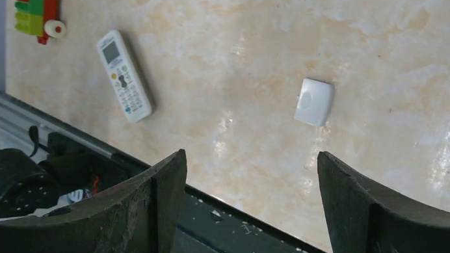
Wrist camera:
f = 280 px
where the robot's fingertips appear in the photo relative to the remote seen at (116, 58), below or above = below
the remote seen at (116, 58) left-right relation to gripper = left
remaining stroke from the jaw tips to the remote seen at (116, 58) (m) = 0.24
